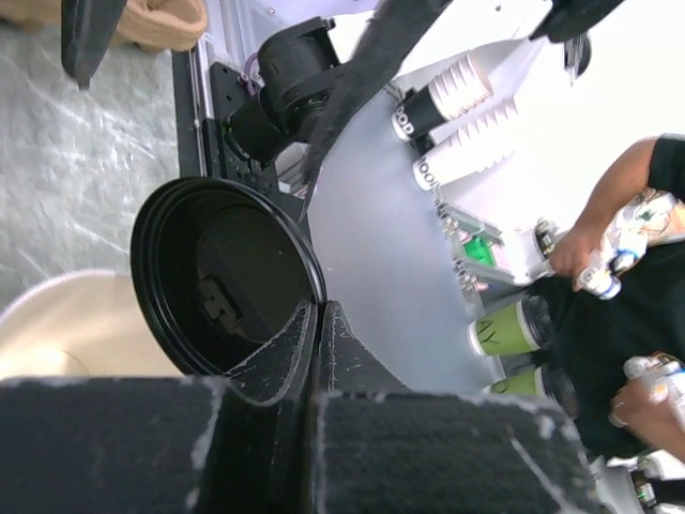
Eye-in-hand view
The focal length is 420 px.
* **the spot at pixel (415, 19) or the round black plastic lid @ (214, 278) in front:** The spot at pixel (415, 19).
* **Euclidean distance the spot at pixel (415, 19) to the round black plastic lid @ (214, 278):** 122 millimeters.
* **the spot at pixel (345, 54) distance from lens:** 364 millimeters.
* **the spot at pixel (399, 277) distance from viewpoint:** 620 millimeters.
